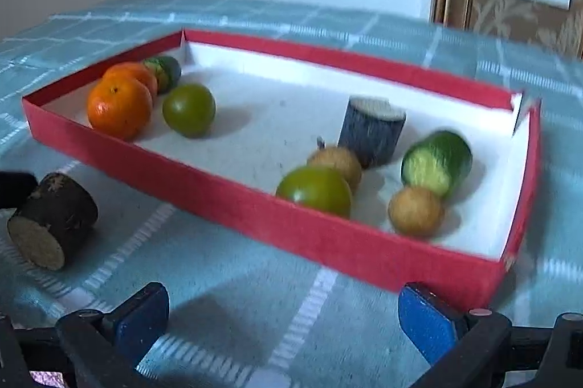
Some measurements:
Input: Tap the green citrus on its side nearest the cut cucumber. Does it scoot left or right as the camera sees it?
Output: left
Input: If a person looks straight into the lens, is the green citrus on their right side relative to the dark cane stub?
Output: yes
